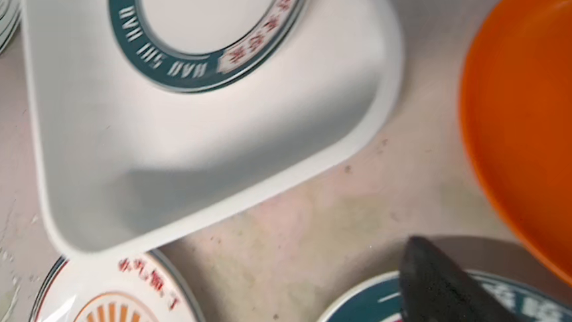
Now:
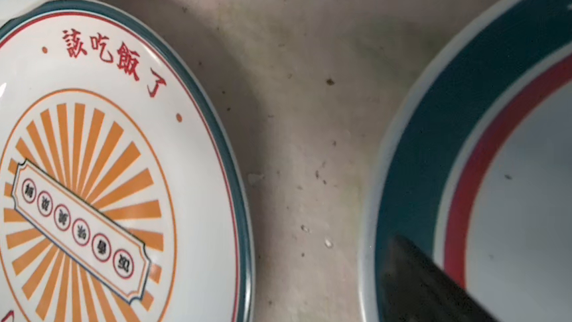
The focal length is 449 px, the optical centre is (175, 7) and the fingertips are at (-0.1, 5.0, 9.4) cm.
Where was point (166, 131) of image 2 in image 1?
out of view
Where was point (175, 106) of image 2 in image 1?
[184, 319]
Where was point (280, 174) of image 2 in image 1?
out of view
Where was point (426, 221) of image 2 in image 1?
out of view
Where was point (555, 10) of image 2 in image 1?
[373, 301]
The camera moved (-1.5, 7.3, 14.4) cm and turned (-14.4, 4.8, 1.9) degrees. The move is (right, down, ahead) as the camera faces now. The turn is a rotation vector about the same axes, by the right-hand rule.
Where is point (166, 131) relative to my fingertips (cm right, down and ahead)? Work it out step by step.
In image 1: out of view, so can't triangulate
Estimated depth ~ 18.5 cm
Right of the camera ~ -0.4 cm
Down from the camera ~ 4.8 cm
From the fingertips = (right, down, depth) - fingertips = (-0.4, 4.8, 18.5) - (-0.1, 5.0, 9.4) = (-0.3, -0.2, 9.1) cm
Between the fingers? no
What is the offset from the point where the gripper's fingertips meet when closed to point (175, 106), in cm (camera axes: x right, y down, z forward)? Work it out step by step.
In image 1: (184, 319)
Lens distortion: small, but non-square pixels can throw off triangulation
Estimated depth ~ 17.9 cm
Right of the camera ~ 0.0 cm
Down from the camera ~ 3.7 cm
From the fingertips = (right, down, depth) - fingertips = (0.0, 3.7, 17.9) - (-0.1, 5.0, 9.4) = (0.1, -1.3, 8.5) cm
Between the fingers? no
